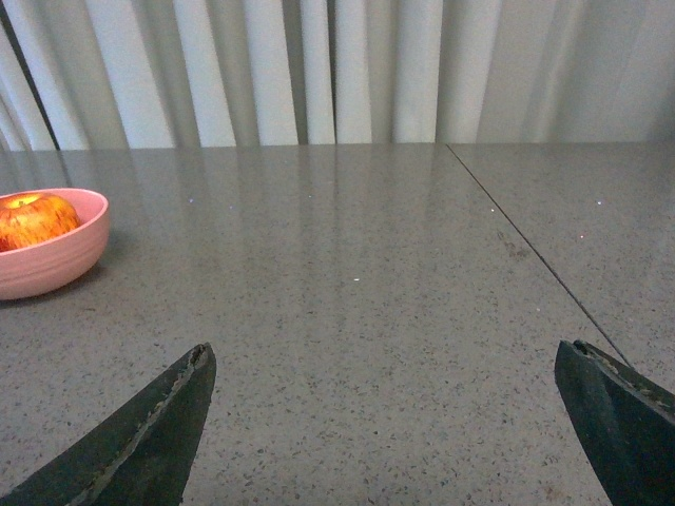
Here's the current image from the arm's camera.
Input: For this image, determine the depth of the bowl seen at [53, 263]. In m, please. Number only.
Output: 0.299
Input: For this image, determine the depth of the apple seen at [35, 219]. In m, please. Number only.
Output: 0.322
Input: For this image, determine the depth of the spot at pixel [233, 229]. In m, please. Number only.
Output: 0.427
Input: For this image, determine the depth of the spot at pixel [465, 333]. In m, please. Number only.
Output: 0.283
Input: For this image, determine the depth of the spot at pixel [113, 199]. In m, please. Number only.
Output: 0.503
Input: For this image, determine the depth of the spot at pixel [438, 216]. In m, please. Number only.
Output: 0.449
